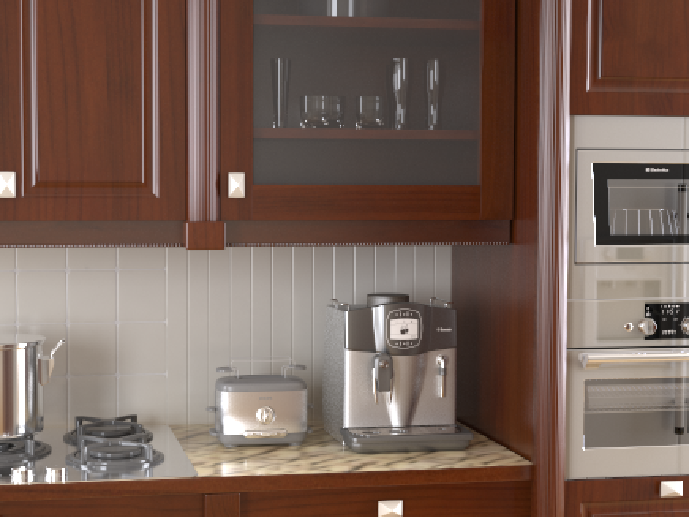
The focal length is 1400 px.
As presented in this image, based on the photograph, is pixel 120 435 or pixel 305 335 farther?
pixel 305 335

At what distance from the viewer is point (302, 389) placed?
305 centimetres

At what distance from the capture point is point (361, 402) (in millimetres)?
3054

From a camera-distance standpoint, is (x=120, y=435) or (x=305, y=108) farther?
(x=120, y=435)

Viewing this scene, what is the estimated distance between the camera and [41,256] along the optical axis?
324cm

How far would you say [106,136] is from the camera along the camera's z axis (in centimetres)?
280

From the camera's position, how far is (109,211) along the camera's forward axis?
111 inches

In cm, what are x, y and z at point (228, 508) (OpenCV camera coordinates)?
(-23, 49, 274)

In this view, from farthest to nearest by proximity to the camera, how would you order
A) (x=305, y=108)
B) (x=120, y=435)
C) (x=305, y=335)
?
(x=305, y=335), (x=120, y=435), (x=305, y=108)

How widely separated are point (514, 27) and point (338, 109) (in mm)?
419

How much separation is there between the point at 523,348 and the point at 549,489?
30 cm

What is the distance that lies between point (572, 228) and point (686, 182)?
0.27 meters

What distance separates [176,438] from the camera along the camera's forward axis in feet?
10.2

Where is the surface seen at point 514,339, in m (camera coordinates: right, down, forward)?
(0.37, 0.17, 3.03)

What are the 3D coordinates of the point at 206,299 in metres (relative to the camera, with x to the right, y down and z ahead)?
(-0.33, 0.10, 3.33)

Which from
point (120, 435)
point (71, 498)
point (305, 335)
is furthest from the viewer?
point (305, 335)

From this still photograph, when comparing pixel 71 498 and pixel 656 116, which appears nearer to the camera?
pixel 71 498

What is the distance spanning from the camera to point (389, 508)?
282 cm

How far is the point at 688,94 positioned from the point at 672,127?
8cm

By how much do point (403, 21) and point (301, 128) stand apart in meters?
0.31

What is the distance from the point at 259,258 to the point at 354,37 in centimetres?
68

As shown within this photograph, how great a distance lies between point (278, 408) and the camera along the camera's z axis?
3024 millimetres

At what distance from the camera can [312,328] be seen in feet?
11.1
